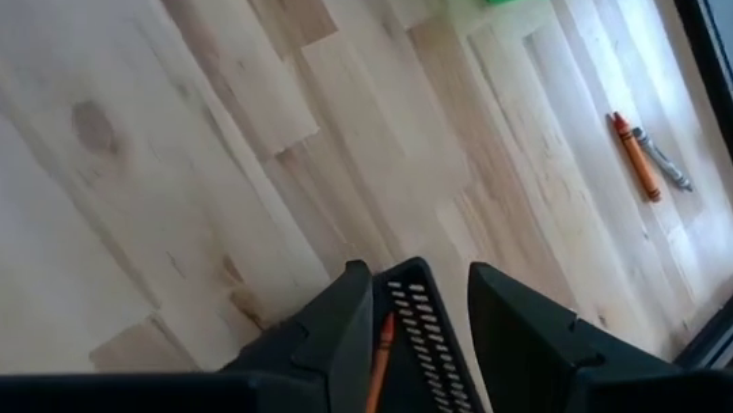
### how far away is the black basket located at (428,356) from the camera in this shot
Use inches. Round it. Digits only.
11

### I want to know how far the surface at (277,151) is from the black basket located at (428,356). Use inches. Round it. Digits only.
6

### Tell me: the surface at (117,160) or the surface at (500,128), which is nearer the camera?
surface at (117,160)

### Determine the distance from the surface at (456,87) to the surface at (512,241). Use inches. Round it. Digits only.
5

